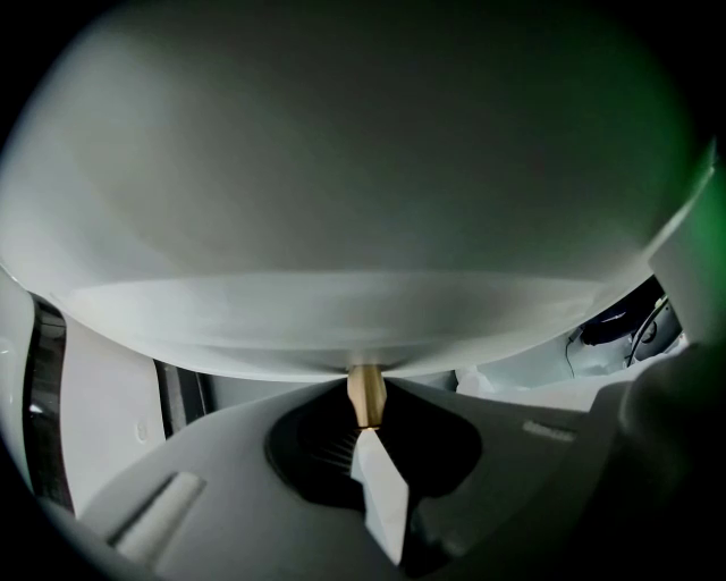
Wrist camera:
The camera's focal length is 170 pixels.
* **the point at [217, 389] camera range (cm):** 58
